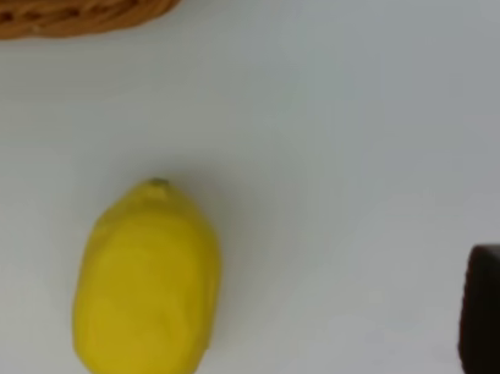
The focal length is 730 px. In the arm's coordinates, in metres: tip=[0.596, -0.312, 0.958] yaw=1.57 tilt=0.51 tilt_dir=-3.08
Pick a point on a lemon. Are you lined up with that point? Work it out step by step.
Lemon: at (146, 297)
Where the gripper would land: (175, 231)
Offset right in the picture ≈ -0.011 m
Offset up in the picture ≈ -0.025 m
Picture right, in the arm's axes = (cos(yaw), sin(yaw)) = (cos(1.57), sin(1.57)) = (0.001, 1.000)
Picture up, in the arm's axes = (-sin(yaw), cos(yaw)) = (-1.000, 0.001)
Move = offset right × picture right + offset up × picture up = -0.011 × (0.001, 1.000) + (-0.025) × (-1.000, 0.001) = (0.025, -0.011) m
Goal = tip + move = (0.596, -0.312) + (0.025, -0.011) = (0.621, -0.323) m
Distance to move = √(0.025² + (-0.011)²) = 0.027 m
Lined up (within 0.02 m)? 0.027 ≥ 0.02, so no
